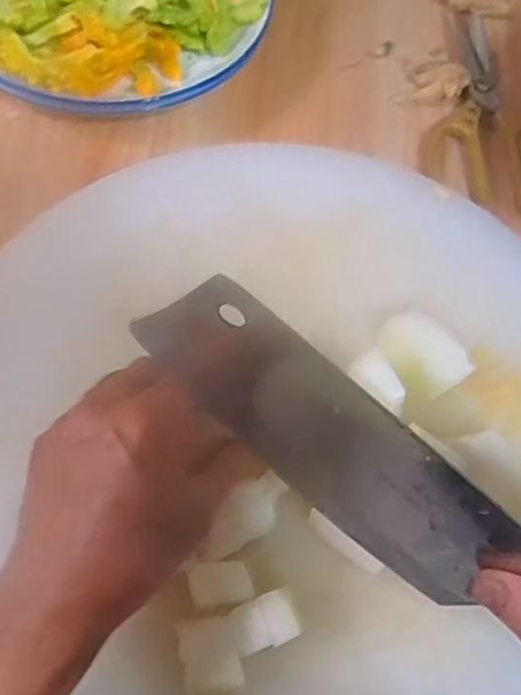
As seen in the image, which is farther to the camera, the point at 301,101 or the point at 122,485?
the point at 301,101

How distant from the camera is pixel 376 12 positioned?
0.599m

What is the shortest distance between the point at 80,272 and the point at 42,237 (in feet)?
0.103

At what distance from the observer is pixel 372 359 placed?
0.343 m

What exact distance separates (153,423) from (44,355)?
0.143 m

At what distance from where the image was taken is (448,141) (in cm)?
51.5

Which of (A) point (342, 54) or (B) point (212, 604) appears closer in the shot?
(B) point (212, 604)

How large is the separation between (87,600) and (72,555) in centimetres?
1.9

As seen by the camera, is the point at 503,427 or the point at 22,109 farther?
the point at 22,109

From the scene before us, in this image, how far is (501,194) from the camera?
49.9cm

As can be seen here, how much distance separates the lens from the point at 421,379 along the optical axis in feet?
1.230

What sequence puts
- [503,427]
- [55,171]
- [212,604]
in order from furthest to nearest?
1. [55,171]
2. [503,427]
3. [212,604]

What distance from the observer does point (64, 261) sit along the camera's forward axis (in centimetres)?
40.1

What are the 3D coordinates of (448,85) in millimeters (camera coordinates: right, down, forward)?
(153, -211, 540)

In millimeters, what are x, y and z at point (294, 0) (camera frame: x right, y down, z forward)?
(30, -303, 594)

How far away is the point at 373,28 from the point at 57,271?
0.373 metres

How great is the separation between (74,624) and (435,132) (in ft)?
1.457

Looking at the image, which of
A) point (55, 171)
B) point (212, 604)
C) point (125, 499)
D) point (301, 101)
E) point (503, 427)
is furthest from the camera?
point (301, 101)

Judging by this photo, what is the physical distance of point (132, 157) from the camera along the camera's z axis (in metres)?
0.505

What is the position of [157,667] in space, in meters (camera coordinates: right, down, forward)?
(-0.051, 0.157, 0.297)

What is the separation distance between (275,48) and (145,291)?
28.4 centimetres

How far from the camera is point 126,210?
42.3cm

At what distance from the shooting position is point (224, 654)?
0.980 ft
